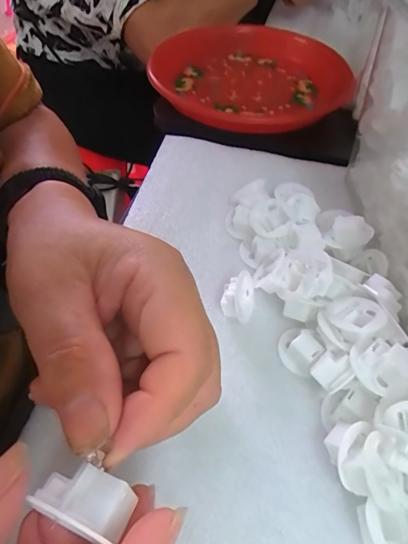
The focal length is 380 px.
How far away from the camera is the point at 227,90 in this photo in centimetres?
46.3

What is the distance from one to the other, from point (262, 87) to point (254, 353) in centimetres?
36.8

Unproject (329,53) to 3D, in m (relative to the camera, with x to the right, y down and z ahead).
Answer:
(0.163, -0.283, 0.496)

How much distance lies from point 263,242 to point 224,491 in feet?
0.531

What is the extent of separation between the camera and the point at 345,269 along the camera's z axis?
25.2 centimetres

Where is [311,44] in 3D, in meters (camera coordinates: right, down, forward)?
(0.143, -0.303, 0.509)

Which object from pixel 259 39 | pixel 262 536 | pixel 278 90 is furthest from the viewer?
pixel 259 39

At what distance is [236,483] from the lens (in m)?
0.192

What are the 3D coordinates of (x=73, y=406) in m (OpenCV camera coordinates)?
(-0.038, 0.040, 0.113)

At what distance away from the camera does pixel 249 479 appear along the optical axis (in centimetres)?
19.4

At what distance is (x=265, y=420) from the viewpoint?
0.703 ft

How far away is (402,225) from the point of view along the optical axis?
0.250m

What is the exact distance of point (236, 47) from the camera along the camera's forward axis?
52.0 centimetres

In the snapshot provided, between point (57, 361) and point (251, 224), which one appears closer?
point (57, 361)

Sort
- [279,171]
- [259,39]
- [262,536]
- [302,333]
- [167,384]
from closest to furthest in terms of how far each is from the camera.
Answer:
[167,384] < [262,536] < [302,333] < [279,171] < [259,39]

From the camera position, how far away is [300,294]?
238 mm

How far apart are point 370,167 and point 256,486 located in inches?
9.73

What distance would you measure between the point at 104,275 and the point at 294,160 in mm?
292

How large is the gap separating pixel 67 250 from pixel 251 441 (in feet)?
0.459

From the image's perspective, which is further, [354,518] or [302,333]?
[302,333]

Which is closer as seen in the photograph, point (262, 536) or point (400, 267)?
point (262, 536)

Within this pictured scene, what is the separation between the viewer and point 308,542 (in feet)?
0.592

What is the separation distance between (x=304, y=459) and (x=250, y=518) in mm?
41
